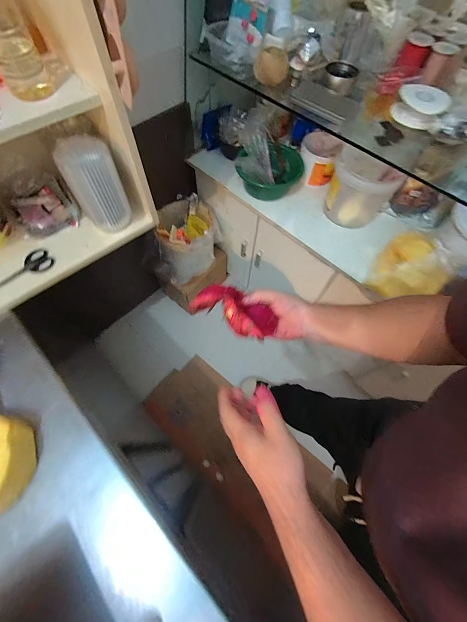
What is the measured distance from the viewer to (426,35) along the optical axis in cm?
72.4

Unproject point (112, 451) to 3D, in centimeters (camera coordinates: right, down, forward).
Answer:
(-22.2, 25.9, 47.6)

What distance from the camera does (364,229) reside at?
903mm

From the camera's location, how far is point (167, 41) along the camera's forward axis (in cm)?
100.1

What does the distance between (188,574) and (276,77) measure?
1.093 metres

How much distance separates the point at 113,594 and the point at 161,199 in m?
1.180

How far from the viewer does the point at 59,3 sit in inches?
15.01

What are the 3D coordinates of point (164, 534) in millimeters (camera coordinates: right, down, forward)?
(-111, 361, 418)

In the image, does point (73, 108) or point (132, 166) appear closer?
point (73, 108)

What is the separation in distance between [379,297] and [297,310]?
483mm

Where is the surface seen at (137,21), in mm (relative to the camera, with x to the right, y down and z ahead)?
(-351, -1063, 948)

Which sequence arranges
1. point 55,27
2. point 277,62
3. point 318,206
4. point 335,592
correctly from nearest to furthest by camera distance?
point 335,592, point 55,27, point 277,62, point 318,206

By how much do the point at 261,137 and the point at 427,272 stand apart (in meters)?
0.693

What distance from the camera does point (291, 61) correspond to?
2.370ft

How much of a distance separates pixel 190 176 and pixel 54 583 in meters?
1.220

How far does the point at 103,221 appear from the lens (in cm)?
60.3

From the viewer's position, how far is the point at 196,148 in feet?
3.392

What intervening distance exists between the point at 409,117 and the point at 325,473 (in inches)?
52.16

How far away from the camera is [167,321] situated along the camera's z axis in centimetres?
146.2

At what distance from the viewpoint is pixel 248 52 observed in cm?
69.8

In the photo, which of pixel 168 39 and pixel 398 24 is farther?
pixel 168 39

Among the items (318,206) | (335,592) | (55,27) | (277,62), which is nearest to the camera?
(335,592)

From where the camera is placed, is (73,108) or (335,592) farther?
(73,108)
